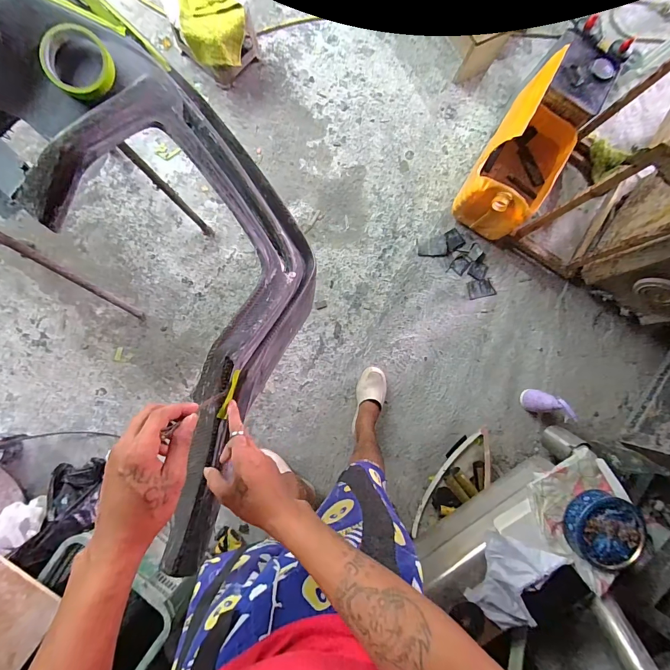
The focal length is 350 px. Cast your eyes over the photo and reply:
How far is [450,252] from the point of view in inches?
55.15

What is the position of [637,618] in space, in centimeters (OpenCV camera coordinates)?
(92.7, 86.7, 107.6)

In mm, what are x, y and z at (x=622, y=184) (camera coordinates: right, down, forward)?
(1269, -664, 1552)

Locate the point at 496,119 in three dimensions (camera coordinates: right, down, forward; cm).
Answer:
(69.0, -92.3, 150.8)

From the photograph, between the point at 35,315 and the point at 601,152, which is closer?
the point at 35,315

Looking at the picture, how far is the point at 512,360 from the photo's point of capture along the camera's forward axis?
1.370 meters

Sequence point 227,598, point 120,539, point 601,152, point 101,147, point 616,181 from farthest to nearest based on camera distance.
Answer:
point 601,152
point 616,181
point 227,598
point 101,147
point 120,539

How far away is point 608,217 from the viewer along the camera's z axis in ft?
4.881

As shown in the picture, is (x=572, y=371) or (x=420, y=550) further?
(x=572, y=371)

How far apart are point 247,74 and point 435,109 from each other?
30.70 inches

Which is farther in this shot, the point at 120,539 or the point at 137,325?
the point at 137,325

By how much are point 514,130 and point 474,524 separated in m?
1.146

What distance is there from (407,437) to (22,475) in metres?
1.339

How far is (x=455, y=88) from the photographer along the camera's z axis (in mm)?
1519

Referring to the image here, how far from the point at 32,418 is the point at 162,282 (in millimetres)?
634

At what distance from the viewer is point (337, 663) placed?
333mm

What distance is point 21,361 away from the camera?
1227 mm

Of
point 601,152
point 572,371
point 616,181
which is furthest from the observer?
point 601,152

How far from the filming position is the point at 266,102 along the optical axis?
1.410 metres

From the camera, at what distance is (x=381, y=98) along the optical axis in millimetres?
1456

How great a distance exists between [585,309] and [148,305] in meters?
1.708

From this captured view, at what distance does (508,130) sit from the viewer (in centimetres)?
106.2

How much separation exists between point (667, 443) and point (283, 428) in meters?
1.262
